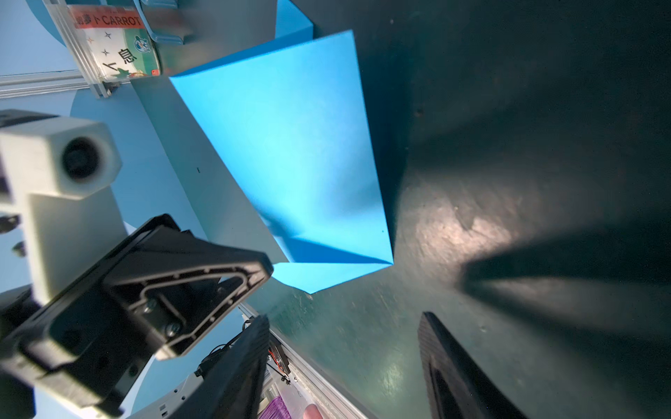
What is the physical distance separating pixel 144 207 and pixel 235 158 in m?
0.791

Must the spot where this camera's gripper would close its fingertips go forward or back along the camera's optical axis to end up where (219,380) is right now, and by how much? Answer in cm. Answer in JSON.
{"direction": "back", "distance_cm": 3.1}

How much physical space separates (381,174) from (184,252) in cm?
11.6

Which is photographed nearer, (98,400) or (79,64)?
(98,400)

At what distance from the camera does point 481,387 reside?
2.37 inches

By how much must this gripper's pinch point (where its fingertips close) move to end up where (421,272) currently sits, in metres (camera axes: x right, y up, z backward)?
(0.040, 0.016, -0.015)

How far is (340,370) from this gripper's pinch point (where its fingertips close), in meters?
0.203

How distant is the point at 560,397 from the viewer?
0.083 m

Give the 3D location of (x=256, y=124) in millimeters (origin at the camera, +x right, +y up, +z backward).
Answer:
(-39, 31, -111)

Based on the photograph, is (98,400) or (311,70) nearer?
(311,70)

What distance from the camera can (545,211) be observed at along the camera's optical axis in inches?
2.59

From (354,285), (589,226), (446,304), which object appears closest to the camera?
(589,226)

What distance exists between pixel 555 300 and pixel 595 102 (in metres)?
0.055

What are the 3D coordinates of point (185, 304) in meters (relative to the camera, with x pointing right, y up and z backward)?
(-0.094, -0.064, -0.145)

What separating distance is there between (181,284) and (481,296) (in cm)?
16.3

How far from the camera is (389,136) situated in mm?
94

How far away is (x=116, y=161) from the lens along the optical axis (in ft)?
0.417

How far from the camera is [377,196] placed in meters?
0.108

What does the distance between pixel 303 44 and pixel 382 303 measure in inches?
5.27

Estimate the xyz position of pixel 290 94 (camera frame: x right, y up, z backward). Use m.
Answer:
(-0.019, 0.038, -0.096)

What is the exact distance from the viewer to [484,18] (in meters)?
0.060

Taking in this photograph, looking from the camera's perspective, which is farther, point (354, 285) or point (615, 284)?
point (354, 285)

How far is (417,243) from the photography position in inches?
4.13

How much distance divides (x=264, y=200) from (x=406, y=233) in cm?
8.6

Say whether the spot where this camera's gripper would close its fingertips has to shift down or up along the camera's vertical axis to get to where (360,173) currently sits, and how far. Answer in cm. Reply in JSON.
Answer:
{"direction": "up", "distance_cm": 6.0}

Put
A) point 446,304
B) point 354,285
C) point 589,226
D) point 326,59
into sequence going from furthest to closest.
point 354,285 → point 446,304 → point 326,59 → point 589,226

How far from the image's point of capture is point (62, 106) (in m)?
0.661
